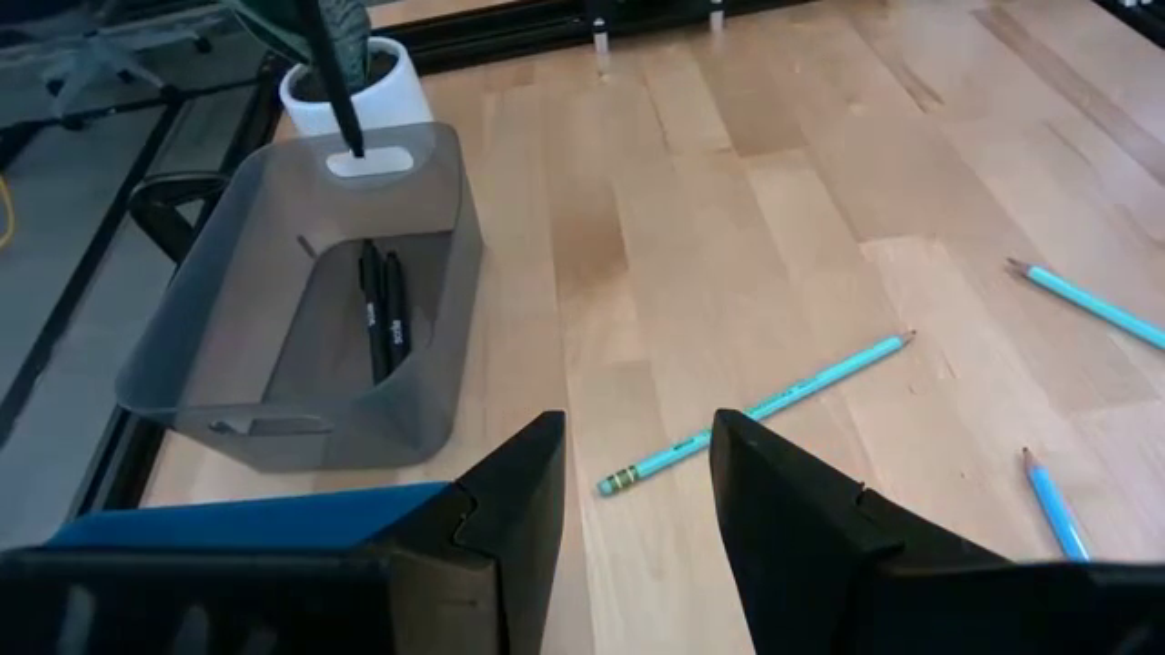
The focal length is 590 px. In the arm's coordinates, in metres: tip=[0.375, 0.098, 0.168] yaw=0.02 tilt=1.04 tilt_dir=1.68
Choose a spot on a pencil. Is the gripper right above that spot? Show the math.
Pencil: at (1045, 490)
Spot straight below the gripper: (680, 644)
Gap right in the image ≈ 0.167 m
Gap up in the image ≈ 0.055 m
Image right, in the arm's axes = (cos(yaw), sin(yaw)) = (cos(0.02), sin(0.02)) = (1.000, 0.020)
Image up, in the arm's axes = (-sin(yaw), cos(yaw)) = (-0.020, 1.000)
Move = gap right × image right + gap up × image up = 0.167 × (1.000, 0.020) + 0.055 × (-0.020, 1.000) = (0.166, 0.058) m
Target = tip + move = (0.375, 0.098) + (0.166, 0.058) = (0.541, 0.156) m
Distance to move = √(0.166² + 0.058²) = 0.176 m
Lined up (within 0.02 m)? 0.176 ≥ 0.02, so no
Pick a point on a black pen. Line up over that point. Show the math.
Black pen: at (374, 288)
Spot straight below the gripper: (680, 644)
Gap right in the image ≈ -0.173 m
Gap up in the image ≈ 0.208 m
Image right, in the arm's axes = (cos(yaw), sin(yaw)) = (cos(0.02), sin(0.02)) = (1.000, 0.020)
Image up, in the arm's axes = (-sin(yaw), cos(yaw)) = (-0.020, 1.000)
Move = gap right × image right + gap up × image up = -0.173 × (1.000, 0.020) + 0.208 × (-0.020, 1.000) = (-0.177, 0.205) m
Target = tip + move = (0.375, 0.098) + (-0.177, 0.205) = (0.198, 0.303) m
Distance to move = √((-0.177)² + 0.205²) = 0.271 m
Already lined up (within 0.02 m)? 0.271 ≥ 0.02, so no
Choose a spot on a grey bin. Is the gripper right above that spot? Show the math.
Grey bin: at (248, 366)
Spot straight below the gripper: (680, 644)
Gap right in the image ≈ -0.234 m
Gap up in the image ≈ 0.148 m
Image right, in the arm's axes = (cos(yaw), sin(yaw)) = (cos(0.02), sin(0.02)) = (1.000, 0.020)
Image up, in the arm's axes = (-sin(yaw), cos(yaw)) = (-0.020, 1.000)
Move = gap right × image right + gap up × image up = -0.234 × (1.000, 0.020) + 0.148 × (-0.020, 1.000) = (-0.237, 0.143) m
Target = tip + move = (0.375, 0.098) + (-0.237, 0.143) = (0.138, 0.241) m
Distance to move = √((-0.237)² + 0.143²) = 0.277 m
Lined up (within 0.02 m)? 0.277 ≥ 0.02, so no
